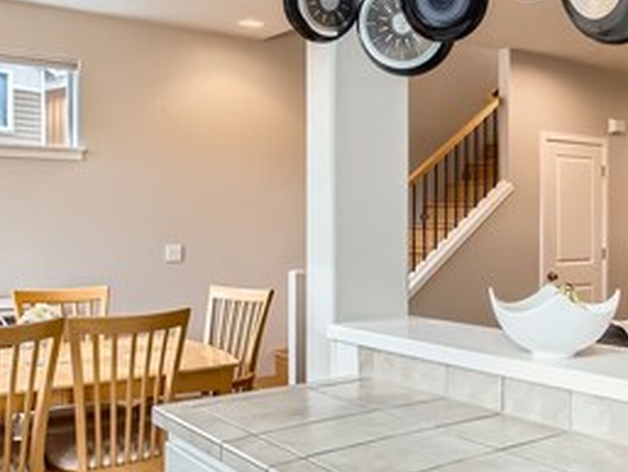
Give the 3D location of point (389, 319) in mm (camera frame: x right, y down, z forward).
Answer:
(261, 274, 2456)

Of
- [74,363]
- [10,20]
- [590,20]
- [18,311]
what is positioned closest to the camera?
[590,20]

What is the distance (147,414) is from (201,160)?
2755 millimetres

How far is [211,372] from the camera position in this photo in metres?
3.36

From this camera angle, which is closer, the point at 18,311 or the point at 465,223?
the point at 18,311

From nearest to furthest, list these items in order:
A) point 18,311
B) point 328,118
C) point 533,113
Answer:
point 328,118 < point 18,311 < point 533,113

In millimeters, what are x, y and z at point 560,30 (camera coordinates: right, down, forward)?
(1802, -1499, 5178)

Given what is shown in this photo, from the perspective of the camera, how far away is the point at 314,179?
8.16 feet

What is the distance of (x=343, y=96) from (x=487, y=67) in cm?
538

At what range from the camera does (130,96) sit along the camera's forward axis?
5435mm

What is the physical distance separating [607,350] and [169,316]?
6.03 ft

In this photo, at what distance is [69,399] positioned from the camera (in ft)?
10.5

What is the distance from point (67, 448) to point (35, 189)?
234 centimetres

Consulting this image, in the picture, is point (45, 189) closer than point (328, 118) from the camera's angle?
No

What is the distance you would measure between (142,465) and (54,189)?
8.32 feet

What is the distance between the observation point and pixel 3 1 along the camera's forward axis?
5038 mm

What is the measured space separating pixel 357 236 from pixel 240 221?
3.52 m

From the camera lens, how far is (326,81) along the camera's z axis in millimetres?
2391

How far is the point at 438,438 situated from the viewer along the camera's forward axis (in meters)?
1.60

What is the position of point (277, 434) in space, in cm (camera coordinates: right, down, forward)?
(-7, 44, 170)

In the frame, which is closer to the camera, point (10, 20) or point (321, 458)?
point (321, 458)

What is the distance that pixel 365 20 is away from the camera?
2.14 meters

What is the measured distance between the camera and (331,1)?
2144 millimetres
